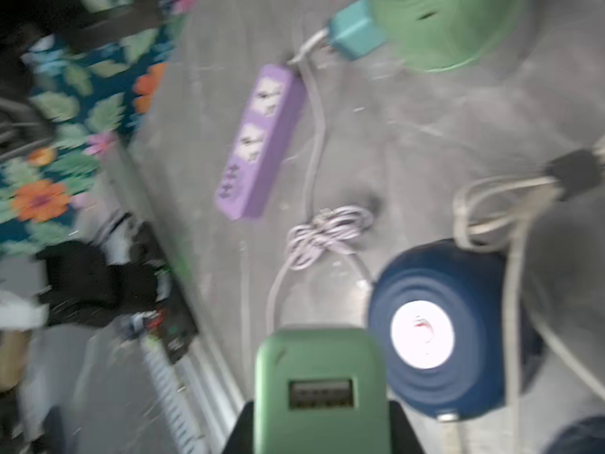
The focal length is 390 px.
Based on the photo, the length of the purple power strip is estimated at 16.3 centimetres.
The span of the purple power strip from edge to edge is 6.1 centimetres.
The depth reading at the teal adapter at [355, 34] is 34.3 centimetres.
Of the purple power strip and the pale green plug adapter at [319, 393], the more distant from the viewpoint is the purple power strip.
